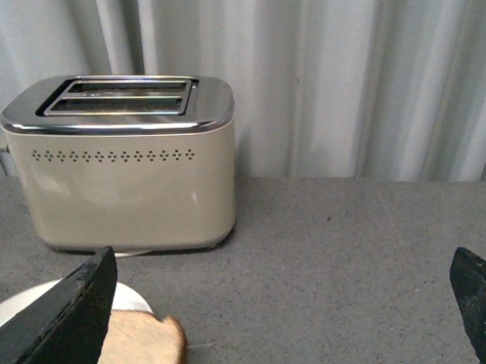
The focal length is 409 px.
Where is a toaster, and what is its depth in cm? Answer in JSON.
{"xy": [124, 163], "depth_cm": 42.8}
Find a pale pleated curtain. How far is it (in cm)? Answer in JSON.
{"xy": [374, 40], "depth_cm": 55.8}
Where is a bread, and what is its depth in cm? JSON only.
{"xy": [134, 360], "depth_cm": 33.6}
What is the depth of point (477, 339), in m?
0.09
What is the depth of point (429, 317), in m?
0.43
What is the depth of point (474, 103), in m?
0.62
